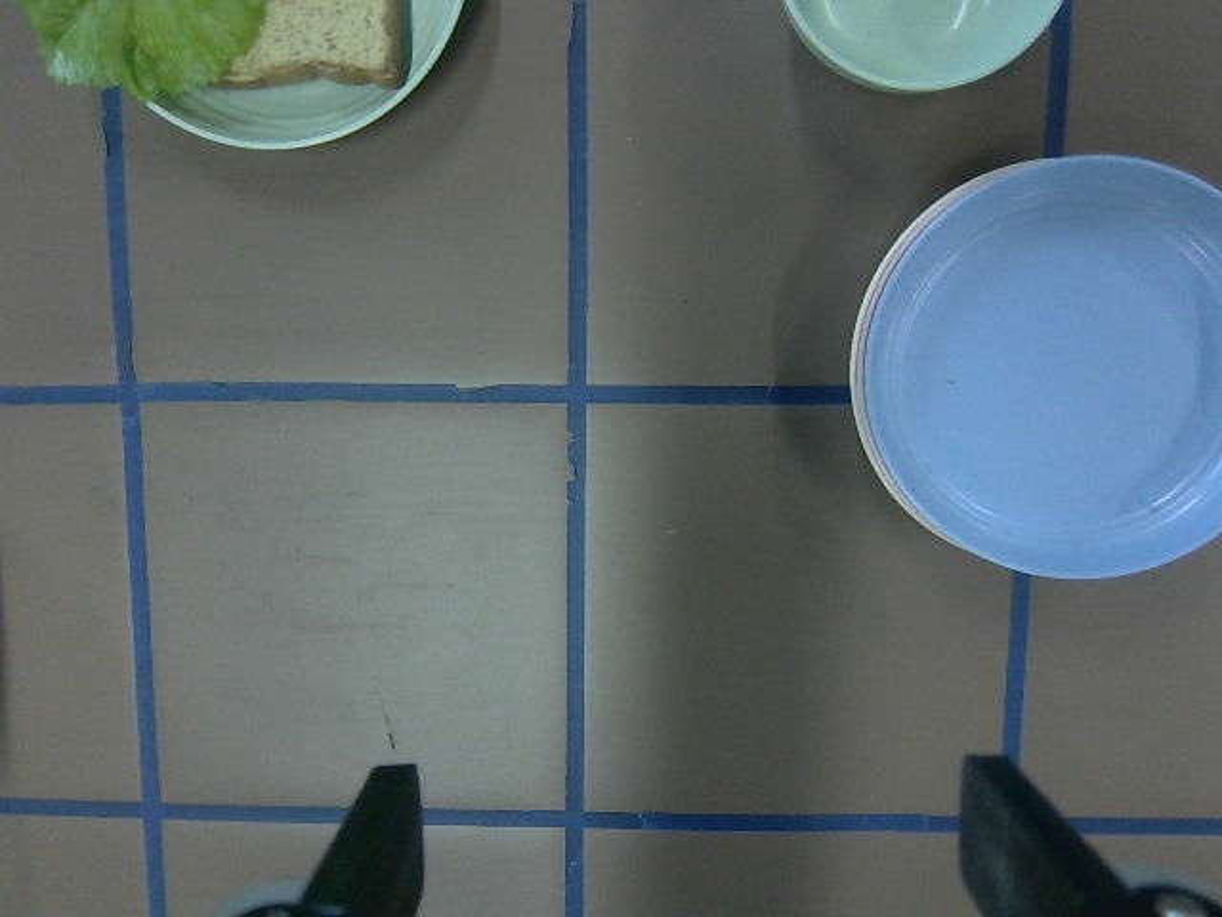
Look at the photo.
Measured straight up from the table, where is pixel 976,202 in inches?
~1.1 inches.
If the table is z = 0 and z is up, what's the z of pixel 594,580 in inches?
~0.0 inches.
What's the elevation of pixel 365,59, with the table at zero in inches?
~1.0 inches.
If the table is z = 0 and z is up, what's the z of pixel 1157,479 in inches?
~0.7 inches.
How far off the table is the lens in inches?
~18.6 inches.
